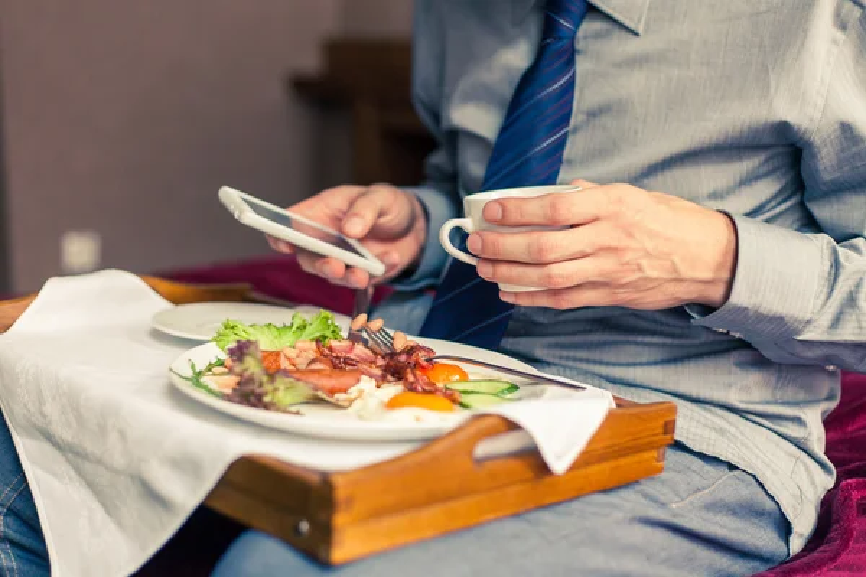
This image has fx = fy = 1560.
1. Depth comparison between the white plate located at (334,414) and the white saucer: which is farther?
The white saucer
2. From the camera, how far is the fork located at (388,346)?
44.3 inches
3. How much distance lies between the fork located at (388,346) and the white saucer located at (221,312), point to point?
8.3 inches
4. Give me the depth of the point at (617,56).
49.8 inches
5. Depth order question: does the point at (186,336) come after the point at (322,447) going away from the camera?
Yes
